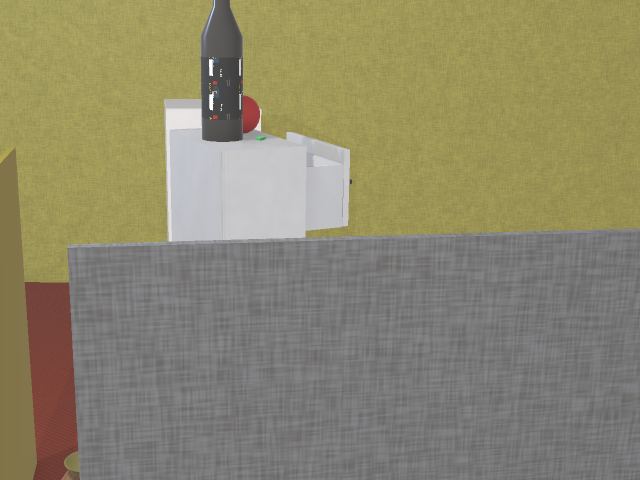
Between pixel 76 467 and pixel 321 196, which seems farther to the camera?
pixel 76 467

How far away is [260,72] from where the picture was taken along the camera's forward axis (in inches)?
202.05

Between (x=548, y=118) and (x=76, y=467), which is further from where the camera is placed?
(x=548, y=118)

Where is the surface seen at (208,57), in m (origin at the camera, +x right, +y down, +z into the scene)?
(-0.198, -0.325, 1.578)

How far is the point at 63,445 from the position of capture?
3.427m

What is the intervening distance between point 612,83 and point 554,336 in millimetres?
4136

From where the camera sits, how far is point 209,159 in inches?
61.29

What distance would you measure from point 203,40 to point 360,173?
12.295 feet

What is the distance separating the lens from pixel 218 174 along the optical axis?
4.998ft

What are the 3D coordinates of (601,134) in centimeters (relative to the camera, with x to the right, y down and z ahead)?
(167.5, -62.8, 528.0)

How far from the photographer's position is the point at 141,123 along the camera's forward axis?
518.7 cm

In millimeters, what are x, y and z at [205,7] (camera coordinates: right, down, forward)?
(-649, -1318, 5031)

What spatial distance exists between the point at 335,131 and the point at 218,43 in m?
3.687

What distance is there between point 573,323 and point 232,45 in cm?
75.5

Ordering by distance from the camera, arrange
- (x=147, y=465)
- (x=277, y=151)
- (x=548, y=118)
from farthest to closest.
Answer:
(x=548, y=118) > (x=277, y=151) > (x=147, y=465)

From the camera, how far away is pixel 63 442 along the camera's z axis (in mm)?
3450

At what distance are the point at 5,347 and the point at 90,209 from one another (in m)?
2.705

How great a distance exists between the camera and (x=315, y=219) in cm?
164.1

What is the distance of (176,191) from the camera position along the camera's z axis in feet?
5.726

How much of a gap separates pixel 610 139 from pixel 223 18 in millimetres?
4184

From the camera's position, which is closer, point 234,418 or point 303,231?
point 234,418

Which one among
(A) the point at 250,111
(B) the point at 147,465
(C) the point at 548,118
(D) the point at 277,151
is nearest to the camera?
(B) the point at 147,465

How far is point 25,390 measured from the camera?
3062 mm
